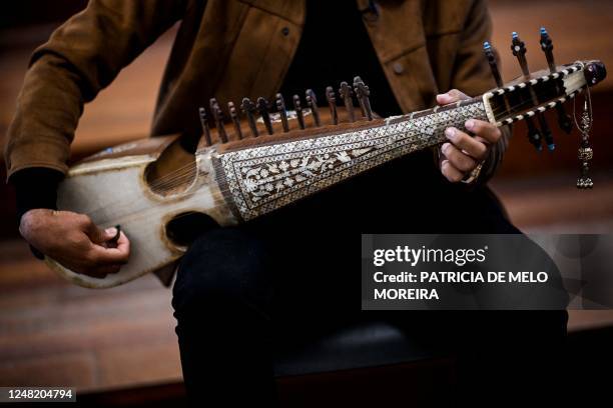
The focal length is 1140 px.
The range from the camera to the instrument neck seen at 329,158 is 146 cm.
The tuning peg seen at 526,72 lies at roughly 139 cm from the camera.
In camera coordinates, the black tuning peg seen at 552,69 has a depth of 138 cm.
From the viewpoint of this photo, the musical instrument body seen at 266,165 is 147 cm away.
